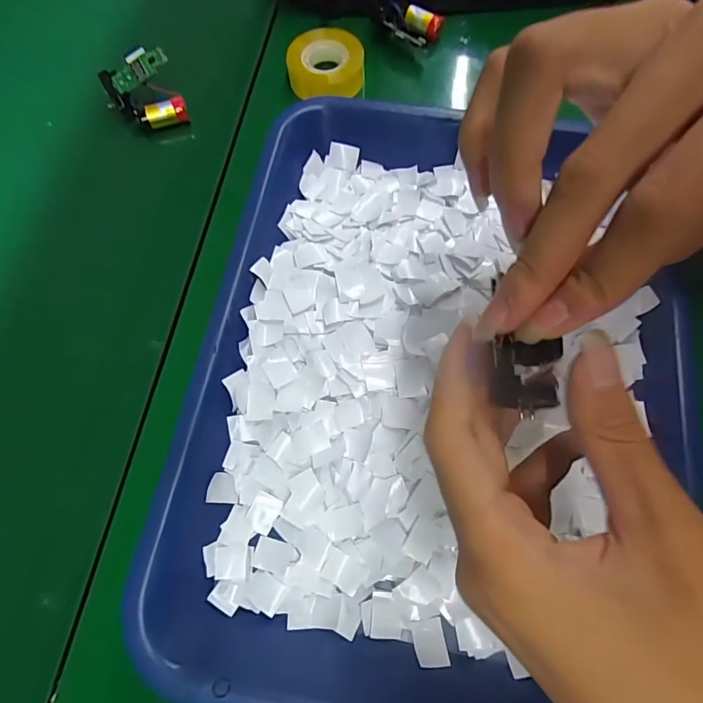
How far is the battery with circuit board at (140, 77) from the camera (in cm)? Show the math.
Edge pixels: (136, 48), (169, 128)
Actual span ≈ 6.3 cm
Span in the image = √((169 − 136)² + (128 − 48)²) = 87 px
Focal length ≈ 420 px
Depth = focal length × actual span ÷ span in the image = 420 × 6.3 ÷ 87 = 30.4 cm
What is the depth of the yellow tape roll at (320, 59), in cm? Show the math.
Edge pixels: (285, 63), (364, 63)
Actual span ≈ 6.0 cm
Span in the image = 364 − 285 = 79 px
Depth = focal length × actual span ÷ span in the image = 420 × 6.0 ÷ 79 = 31.9 cm
